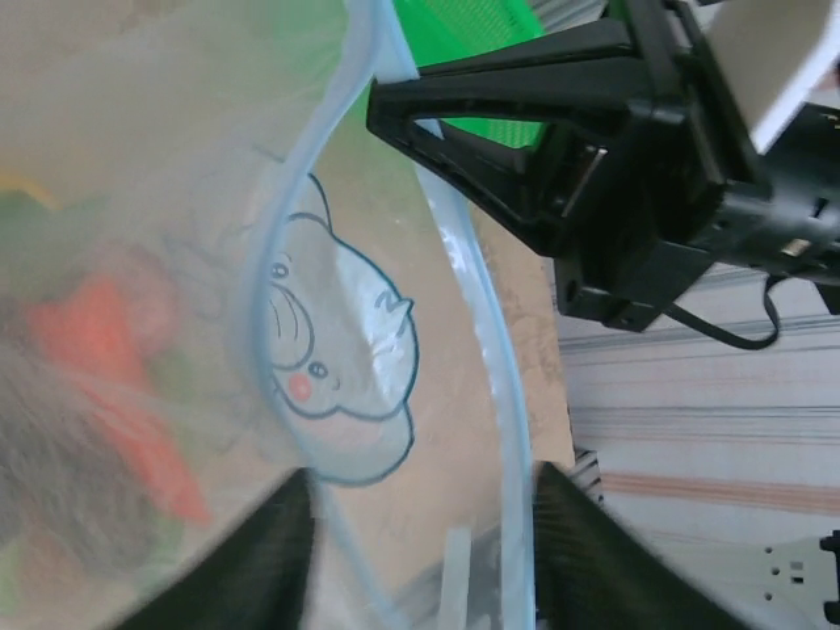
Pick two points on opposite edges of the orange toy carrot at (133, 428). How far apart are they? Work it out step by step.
Physical size ≈ 14.4 cm
Opposite edges: (68, 298), (177, 516)
Size in the image = √((177 - 68)² + (516 - 298)²) = 244 px
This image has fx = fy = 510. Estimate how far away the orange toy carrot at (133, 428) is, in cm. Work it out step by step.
Depth = focal length × physical size / size in the image = 510 × 14.4 / 244 = 30.1 cm
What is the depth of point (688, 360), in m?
0.736
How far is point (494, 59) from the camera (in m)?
0.154
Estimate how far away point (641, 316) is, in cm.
16.1
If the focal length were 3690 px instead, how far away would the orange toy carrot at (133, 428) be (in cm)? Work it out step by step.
Depth = focal length × physical size / size in the image = 3690 × 14.4 / 244 = 217.8 cm
